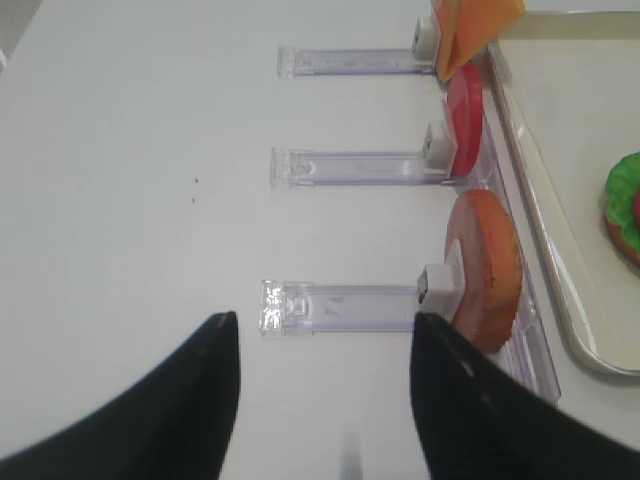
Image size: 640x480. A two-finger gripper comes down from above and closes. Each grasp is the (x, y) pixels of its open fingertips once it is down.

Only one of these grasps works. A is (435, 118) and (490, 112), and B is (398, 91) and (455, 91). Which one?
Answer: A

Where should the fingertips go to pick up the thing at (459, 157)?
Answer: [[432, 118], [493, 121]]

